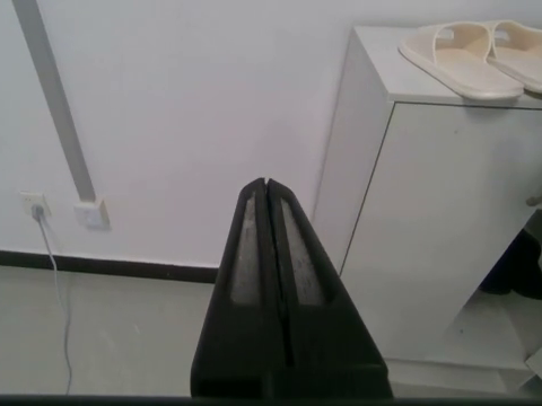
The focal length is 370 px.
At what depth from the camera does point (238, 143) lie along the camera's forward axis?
27.75 inches

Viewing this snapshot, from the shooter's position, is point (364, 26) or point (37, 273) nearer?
point (364, 26)

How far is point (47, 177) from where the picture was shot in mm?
751

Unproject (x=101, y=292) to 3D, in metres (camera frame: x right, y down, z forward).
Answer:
(-0.445, 0.235, 0.915)

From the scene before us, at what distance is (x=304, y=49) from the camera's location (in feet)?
1.959

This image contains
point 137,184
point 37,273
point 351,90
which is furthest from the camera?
point 37,273

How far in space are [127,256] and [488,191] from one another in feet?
2.621

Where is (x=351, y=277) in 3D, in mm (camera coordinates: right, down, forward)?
(121, 114, 572)

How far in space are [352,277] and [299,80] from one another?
1.098ft

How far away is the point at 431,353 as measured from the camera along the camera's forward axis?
30.87 inches

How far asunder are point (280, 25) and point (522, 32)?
0.311m

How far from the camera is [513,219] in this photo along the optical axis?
498 mm

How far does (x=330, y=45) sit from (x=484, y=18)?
0.750ft

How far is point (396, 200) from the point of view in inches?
18.37

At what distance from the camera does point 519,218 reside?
1.628 ft

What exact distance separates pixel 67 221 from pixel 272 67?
606 mm

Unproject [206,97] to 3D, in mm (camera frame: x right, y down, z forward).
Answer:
(-116, -186, 640)

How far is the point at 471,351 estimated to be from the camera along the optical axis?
80.2 centimetres

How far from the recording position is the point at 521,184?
1.500ft

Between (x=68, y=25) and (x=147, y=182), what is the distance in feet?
1.055

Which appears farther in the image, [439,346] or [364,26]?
[439,346]

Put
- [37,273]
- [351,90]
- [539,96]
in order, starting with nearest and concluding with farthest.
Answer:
[539,96] < [351,90] < [37,273]

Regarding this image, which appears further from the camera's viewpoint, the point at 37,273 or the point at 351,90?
the point at 37,273
